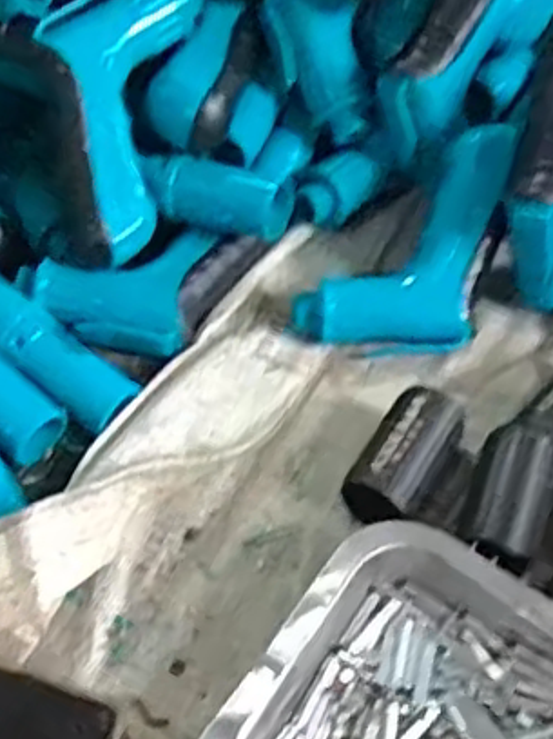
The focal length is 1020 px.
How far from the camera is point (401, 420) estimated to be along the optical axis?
0.450 m

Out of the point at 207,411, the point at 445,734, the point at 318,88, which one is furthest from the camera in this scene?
the point at 318,88

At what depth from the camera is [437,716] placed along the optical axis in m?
0.387

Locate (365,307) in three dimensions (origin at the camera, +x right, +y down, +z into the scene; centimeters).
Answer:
(4.3, -2.9, 49.7)

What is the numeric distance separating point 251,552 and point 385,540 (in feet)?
0.212

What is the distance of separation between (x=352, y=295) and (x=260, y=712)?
21.2 cm

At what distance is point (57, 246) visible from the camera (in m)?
0.508

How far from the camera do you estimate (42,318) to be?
47.7 centimetres

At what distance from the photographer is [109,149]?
18.70 inches

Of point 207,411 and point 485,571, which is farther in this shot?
point 207,411

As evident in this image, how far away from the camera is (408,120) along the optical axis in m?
0.516

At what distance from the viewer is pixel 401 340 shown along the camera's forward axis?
503mm

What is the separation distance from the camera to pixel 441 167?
52.9 cm

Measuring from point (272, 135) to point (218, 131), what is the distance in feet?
0.192

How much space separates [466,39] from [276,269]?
5.66 inches

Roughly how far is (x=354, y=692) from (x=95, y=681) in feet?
0.336

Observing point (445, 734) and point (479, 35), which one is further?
point (479, 35)

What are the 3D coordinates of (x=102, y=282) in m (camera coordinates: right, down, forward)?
(-0.084, -0.042, 0.492)

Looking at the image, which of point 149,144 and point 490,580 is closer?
point 490,580

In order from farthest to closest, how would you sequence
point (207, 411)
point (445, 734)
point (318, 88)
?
point (318, 88), point (207, 411), point (445, 734)

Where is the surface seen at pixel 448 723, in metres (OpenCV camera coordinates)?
(0.066, 0.135, 0.386)

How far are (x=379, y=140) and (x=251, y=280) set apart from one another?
10.1 cm

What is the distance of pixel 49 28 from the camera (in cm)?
47.4
